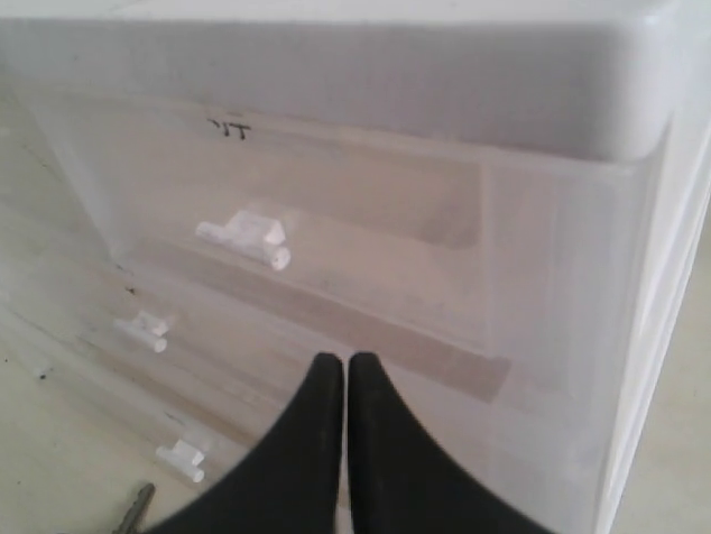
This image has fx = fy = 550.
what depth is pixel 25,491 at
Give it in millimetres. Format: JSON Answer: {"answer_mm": 308}
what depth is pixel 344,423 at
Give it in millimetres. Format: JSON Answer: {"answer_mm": 102}
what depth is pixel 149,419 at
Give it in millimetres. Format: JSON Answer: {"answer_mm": 332}
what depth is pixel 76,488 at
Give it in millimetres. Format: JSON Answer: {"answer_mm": 304}
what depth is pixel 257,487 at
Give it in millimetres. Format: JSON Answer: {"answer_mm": 69}
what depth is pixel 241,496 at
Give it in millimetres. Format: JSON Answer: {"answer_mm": 67}
